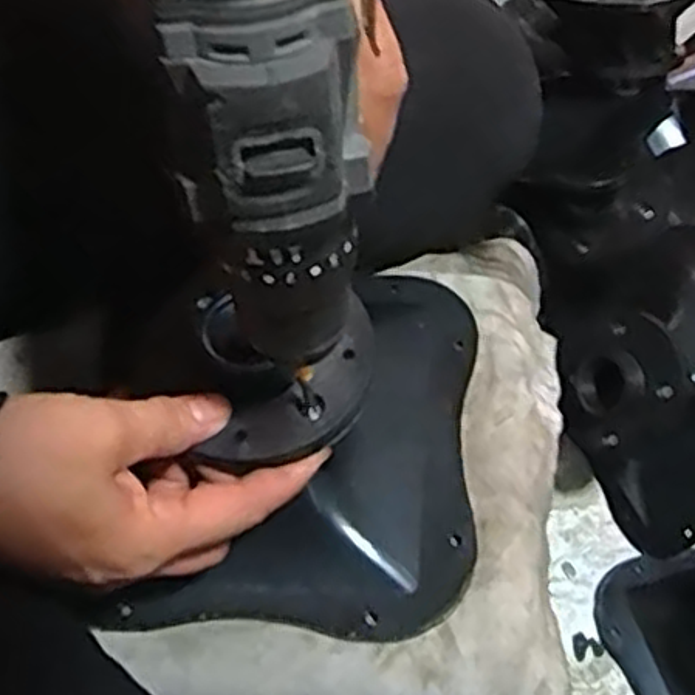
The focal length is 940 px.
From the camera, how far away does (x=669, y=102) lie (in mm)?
783

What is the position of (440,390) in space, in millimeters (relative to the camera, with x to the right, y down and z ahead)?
(45, 20, 451)

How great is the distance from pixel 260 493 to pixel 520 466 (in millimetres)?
136

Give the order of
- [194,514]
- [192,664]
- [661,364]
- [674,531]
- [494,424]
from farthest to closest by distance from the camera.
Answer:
[674,531] > [661,364] > [494,424] > [192,664] > [194,514]

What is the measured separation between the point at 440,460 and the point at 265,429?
9.8cm

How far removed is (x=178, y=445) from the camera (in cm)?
35.7

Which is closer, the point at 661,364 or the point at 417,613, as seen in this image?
the point at 417,613

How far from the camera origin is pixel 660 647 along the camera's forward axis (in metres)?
0.62

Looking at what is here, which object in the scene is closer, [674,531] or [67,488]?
[67,488]

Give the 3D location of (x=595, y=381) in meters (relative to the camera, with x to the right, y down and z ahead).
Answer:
(0.161, 0.022, 0.606)

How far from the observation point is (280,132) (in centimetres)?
23.2

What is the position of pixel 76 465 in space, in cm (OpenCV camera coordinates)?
(-8.6, 3.7, 31.1)

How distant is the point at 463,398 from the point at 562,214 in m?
0.29

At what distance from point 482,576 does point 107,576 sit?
0.517ft

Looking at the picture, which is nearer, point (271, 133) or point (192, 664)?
point (271, 133)

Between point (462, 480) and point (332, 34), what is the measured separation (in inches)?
9.87

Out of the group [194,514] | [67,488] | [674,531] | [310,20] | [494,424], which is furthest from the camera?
[674,531]

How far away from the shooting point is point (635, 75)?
762 millimetres

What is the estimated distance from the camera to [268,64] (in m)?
0.22

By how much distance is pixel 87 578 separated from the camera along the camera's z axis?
0.33m

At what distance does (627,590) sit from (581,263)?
0.752 feet

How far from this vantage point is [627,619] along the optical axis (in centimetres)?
63.6

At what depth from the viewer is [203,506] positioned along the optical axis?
13.55 inches
